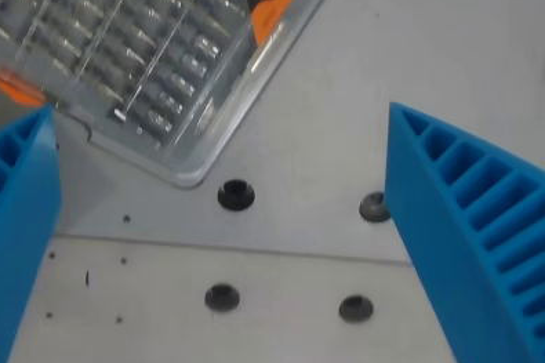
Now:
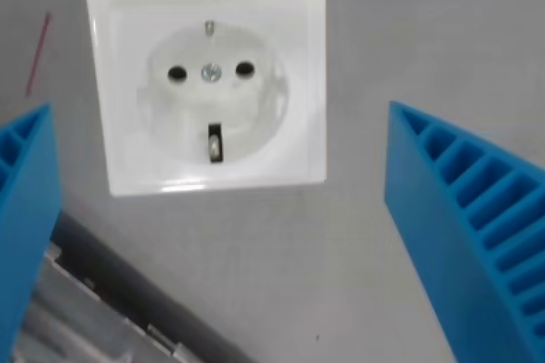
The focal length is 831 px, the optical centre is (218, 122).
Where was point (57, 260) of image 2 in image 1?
out of view
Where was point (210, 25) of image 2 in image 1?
out of view
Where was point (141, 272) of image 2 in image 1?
out of view
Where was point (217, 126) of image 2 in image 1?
out of view
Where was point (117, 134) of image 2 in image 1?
out of view
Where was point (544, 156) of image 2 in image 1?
out of view
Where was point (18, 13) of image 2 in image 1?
out of view
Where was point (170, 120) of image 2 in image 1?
out of view
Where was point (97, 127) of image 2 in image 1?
out of view
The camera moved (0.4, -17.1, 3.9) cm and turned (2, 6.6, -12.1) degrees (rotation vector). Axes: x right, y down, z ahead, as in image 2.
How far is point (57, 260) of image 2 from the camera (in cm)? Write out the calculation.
Same point in image 1: out of view, so can't triangulate
Depth ≈ 27.7 cm
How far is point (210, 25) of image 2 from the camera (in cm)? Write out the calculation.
Same point in image 1: out of view, so can't triangulate
Depth ≈ 21.4 cm
